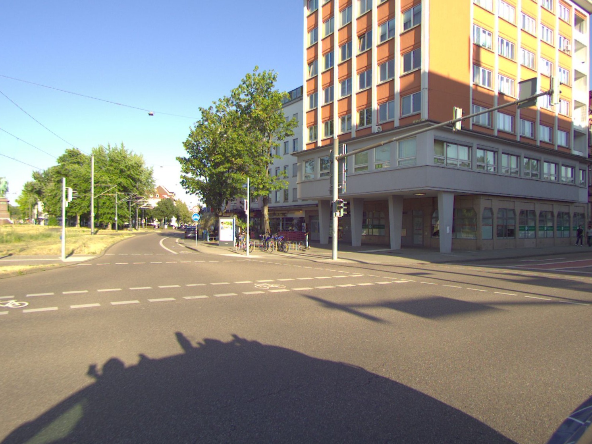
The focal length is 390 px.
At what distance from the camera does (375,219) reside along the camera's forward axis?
128 feet

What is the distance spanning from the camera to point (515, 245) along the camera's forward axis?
32671 millimetres

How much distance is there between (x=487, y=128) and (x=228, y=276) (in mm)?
25997

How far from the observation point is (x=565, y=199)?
124 ft

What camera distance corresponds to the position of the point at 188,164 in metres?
39.7

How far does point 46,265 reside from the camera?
13.0 m

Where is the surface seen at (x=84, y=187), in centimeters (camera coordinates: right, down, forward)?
(-3857, -613, 6889)

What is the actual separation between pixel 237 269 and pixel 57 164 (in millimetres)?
78118

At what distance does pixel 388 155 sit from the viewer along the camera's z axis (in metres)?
28.6

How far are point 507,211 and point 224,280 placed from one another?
92.5 ft

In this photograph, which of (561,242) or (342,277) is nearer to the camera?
(342,277)

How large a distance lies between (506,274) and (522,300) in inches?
243

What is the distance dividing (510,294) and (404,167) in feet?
60.5

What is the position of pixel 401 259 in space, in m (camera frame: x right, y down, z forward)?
(5.55, 1.90, 21.60)

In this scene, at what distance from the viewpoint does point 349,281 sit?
1114 centimetres

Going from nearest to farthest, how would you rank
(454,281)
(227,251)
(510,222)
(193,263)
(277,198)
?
(454,281) < (193,263) < (227,251) < (510,222) < (277,198)

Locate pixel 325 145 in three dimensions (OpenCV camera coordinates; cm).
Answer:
(235, -604, 3266)

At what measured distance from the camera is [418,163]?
1022 inches

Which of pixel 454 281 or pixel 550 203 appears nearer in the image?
pixel 454 281

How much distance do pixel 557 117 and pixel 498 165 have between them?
11.4 m

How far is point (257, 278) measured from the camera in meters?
11.3

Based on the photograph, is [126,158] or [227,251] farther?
[126,158]

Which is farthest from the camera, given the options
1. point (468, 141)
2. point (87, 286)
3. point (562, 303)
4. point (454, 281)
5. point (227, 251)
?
point (468, 141)
